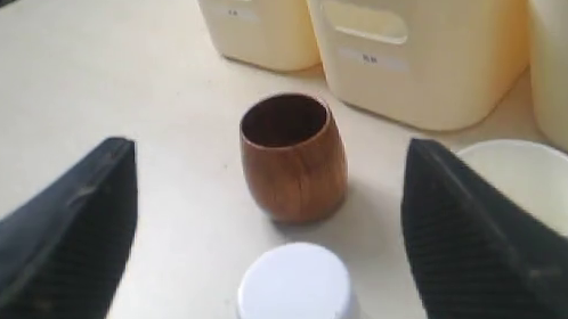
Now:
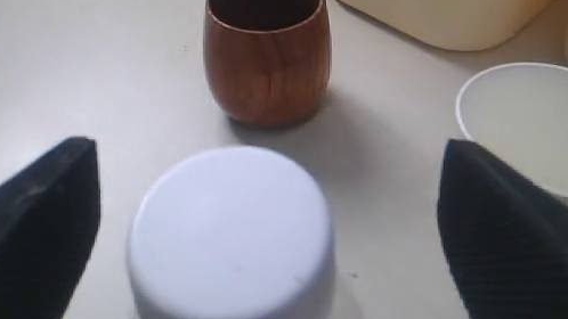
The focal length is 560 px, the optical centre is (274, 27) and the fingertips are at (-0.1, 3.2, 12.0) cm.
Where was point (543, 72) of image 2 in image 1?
[508, 145]
